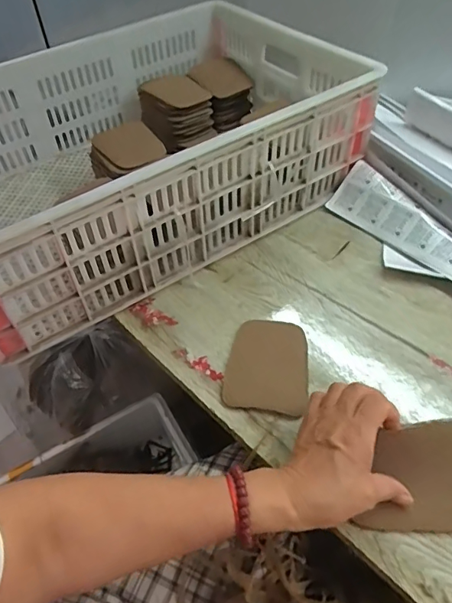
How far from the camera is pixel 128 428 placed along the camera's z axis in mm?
904

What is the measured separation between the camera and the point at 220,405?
510 millimetres

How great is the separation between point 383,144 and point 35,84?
578 mm

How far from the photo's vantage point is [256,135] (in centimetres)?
54.3

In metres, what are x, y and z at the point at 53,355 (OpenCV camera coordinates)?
(-0.364, 0.111, 0.949)

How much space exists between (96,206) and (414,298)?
1.328ft

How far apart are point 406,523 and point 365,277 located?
0.30 m

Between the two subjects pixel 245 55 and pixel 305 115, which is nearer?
pixel 305 115

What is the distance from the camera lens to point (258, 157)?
1.881 ft

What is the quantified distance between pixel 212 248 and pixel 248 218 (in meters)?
0.07

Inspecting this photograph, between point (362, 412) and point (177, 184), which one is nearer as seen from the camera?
point (362, 412)

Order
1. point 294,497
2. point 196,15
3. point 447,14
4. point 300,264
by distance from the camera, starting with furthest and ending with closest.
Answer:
point 447,14 > point 196,15 > point 300,264 > point 294,497

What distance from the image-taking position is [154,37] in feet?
2.65

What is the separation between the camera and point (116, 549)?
0.34m

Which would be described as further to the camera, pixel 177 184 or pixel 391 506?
pixel 177 184

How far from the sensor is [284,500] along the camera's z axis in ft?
1.25

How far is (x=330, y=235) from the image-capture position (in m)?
0.69

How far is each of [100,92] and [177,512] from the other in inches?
30.00

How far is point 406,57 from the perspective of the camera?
50.34 inches

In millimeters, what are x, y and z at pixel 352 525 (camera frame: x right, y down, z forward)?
(110, 197, 435)

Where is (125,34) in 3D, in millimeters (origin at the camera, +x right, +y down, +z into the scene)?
(-181, -479, 777)

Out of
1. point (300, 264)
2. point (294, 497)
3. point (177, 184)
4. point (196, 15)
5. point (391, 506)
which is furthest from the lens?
point (196, 15)

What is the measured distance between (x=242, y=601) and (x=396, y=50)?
4.486 feet
